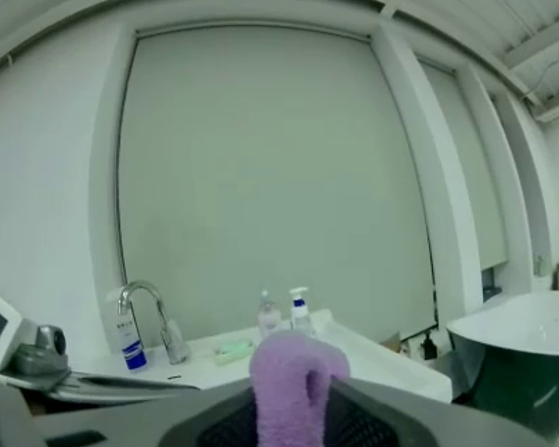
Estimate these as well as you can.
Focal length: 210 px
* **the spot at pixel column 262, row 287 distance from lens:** 814 millimeters.
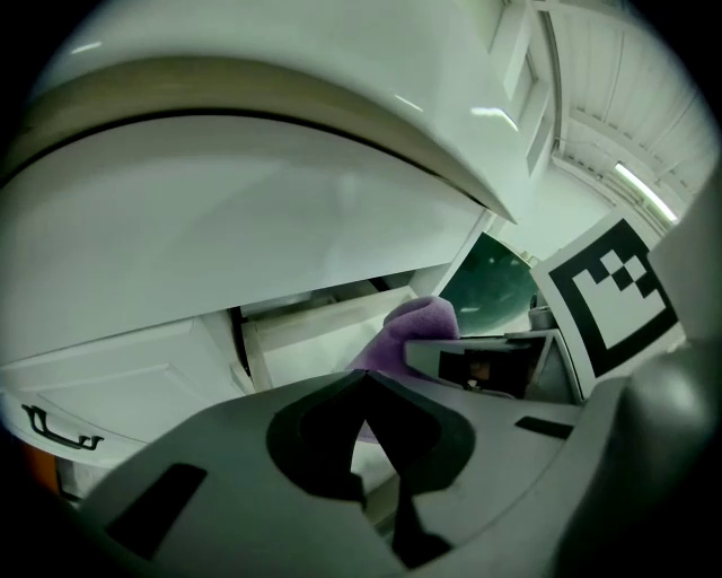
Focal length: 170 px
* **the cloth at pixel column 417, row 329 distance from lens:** 153 millimeters.
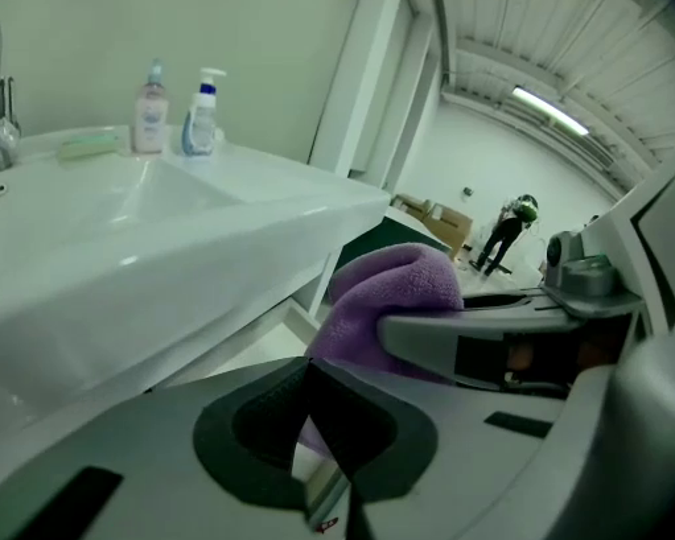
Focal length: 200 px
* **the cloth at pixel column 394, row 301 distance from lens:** 126 millimeters.
